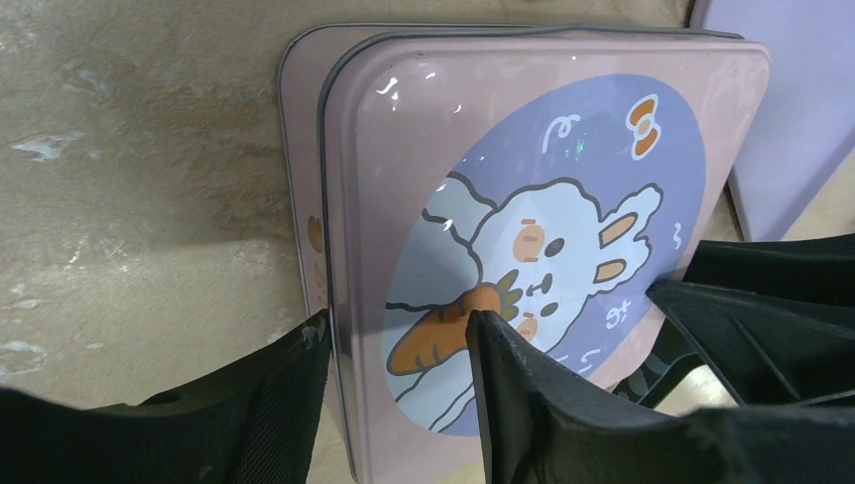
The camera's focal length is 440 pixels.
* **the pink tin seen at (511, 153) camera depth:** 13.2 cm
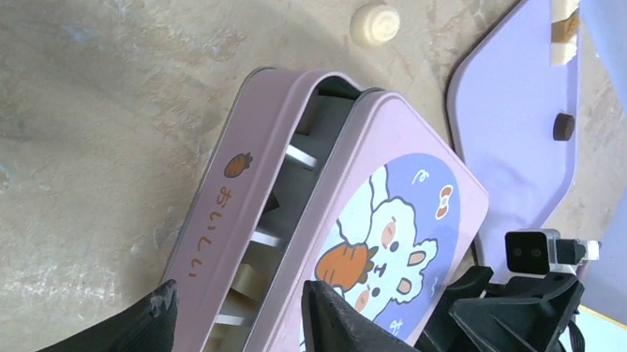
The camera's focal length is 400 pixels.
* **the purple tray seen at (508, 95) camera depth:** 40.1 cm
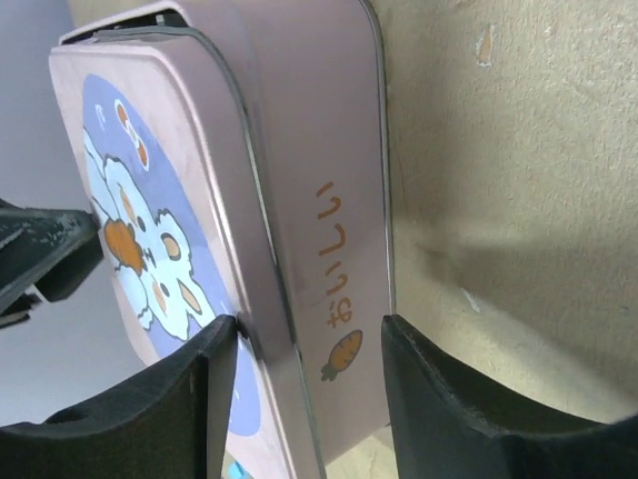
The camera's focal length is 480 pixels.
* **the pink tin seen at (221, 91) camera depth:** 11.6 cm
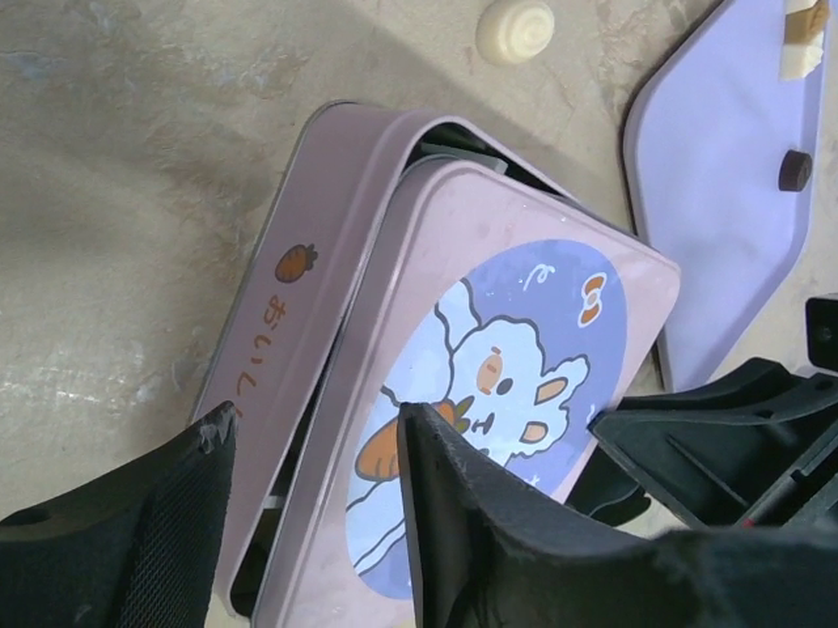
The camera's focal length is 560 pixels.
* **the purple tray seen at (719, 118) camera depth:** 36.8 cm
